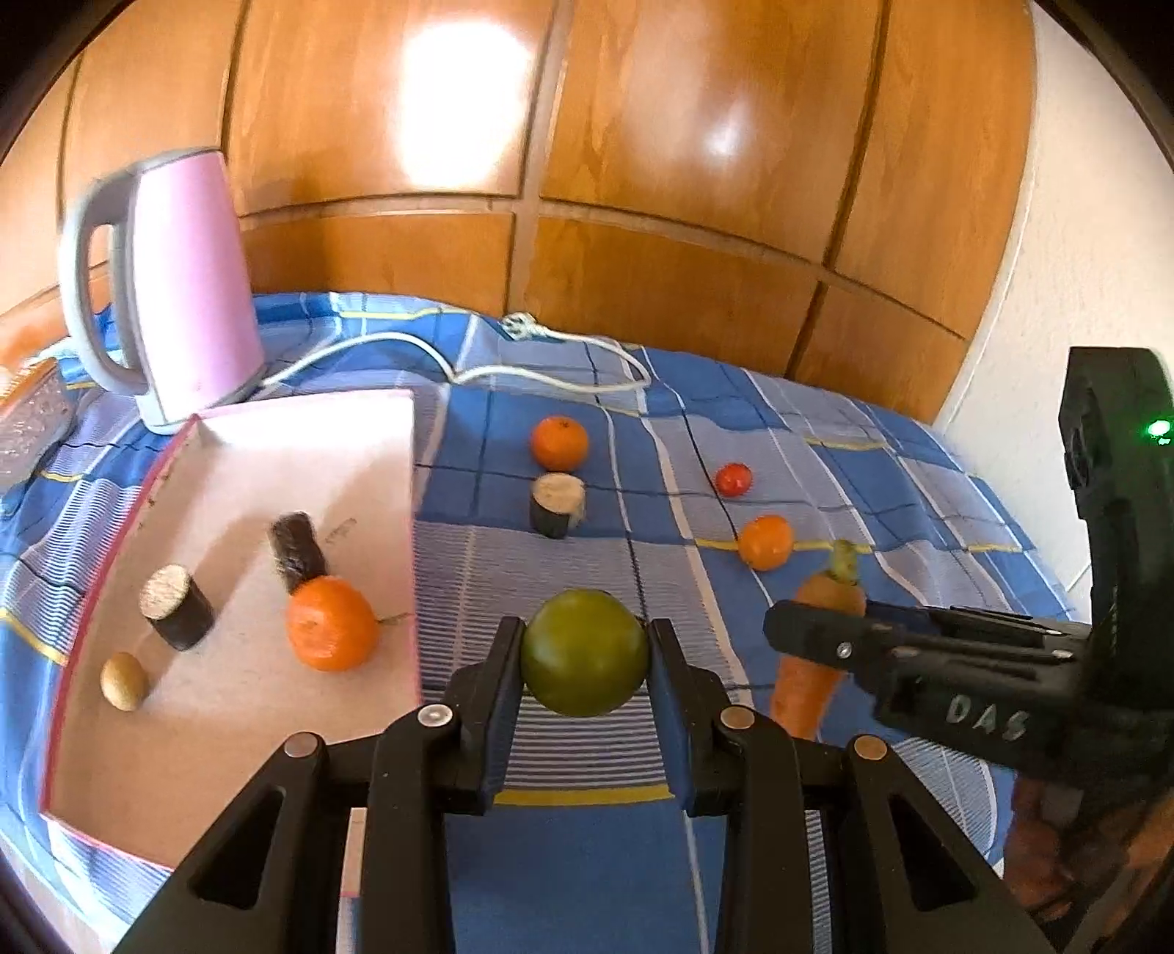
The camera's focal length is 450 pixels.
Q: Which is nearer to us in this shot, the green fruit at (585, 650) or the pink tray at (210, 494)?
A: green fruit
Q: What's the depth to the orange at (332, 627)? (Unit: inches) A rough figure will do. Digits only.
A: 6
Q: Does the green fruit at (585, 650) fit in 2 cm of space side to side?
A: Nope.
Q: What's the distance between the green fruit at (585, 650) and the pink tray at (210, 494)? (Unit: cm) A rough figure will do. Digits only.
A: 28
